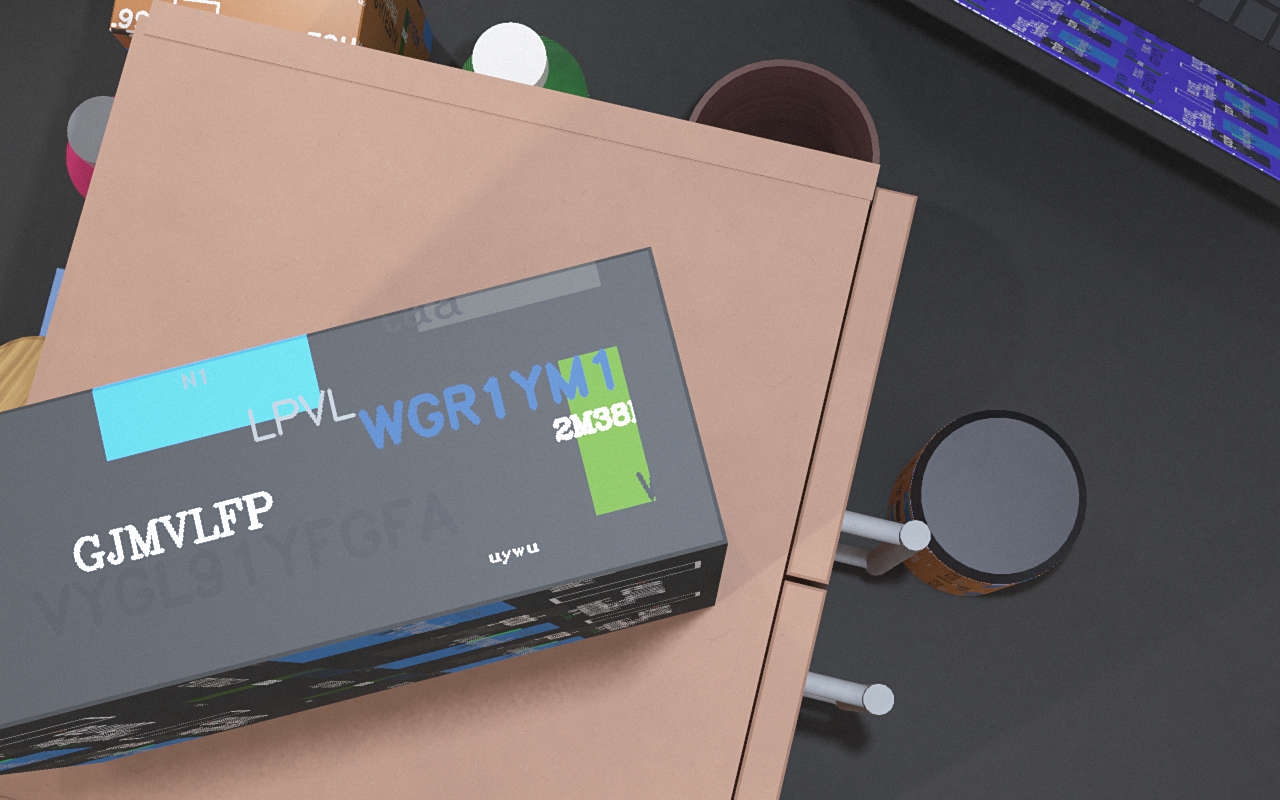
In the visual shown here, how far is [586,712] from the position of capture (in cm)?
63.7

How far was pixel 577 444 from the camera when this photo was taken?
14.46 inches

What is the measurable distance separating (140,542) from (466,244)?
305mm

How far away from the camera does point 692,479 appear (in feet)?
1.20

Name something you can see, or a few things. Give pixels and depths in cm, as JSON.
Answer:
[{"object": "can", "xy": [991, 502], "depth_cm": 83.0}]

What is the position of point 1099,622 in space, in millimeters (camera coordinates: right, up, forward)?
(216, -105, 930)

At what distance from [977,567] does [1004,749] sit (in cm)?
13.7

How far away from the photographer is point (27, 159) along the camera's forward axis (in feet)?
3.21

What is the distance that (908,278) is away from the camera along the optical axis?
3.138 ft

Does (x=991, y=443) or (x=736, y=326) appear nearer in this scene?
(x=736, y=326)

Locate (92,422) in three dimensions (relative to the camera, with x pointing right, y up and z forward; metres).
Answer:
(-0.103, -0.004, 0.371)

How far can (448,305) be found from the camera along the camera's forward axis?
0.37 meters

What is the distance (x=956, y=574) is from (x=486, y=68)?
288mm

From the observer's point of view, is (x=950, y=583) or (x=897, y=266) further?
(x=950, y=583)

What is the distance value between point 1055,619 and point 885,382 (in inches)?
5.41

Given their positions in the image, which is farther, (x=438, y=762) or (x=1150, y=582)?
(x=1150, y=582)

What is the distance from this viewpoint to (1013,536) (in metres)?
0.83

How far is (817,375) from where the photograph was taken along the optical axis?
2.134 ft
